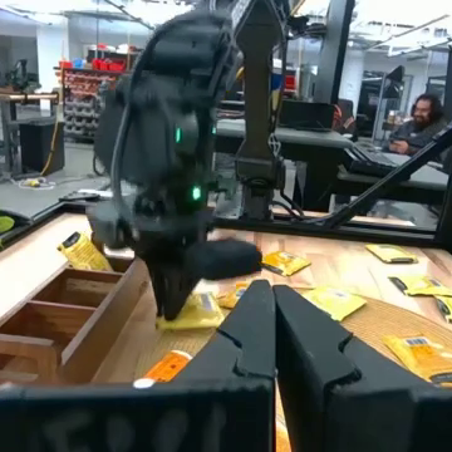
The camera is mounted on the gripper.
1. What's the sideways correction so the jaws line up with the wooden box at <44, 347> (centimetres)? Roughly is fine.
Probably 15 centimetres to the left.
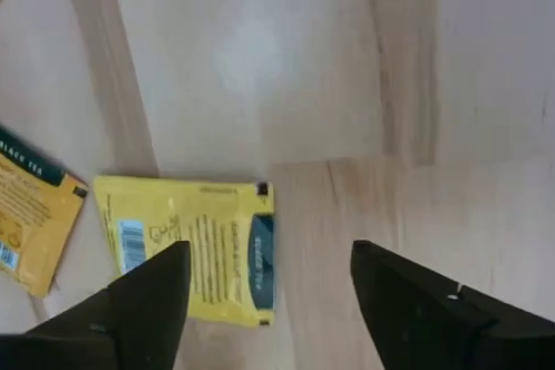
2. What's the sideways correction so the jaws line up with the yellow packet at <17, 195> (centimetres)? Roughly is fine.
Probably 12 centimetres to the left.
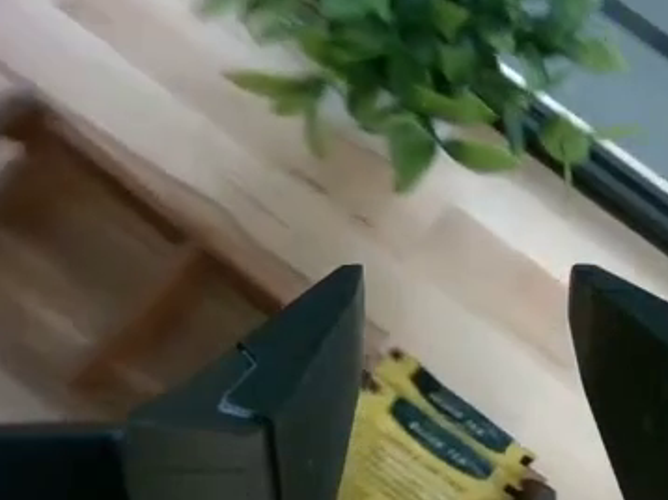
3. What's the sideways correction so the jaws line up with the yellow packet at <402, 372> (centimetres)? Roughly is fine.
Probably 2 centimetres to the left.
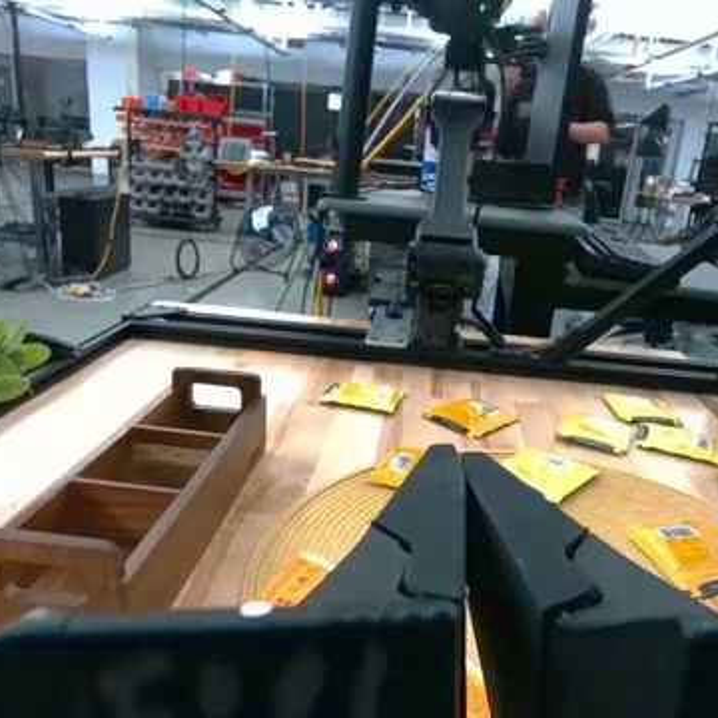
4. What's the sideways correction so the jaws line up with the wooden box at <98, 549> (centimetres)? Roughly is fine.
Probably 15 centimetres to the left.
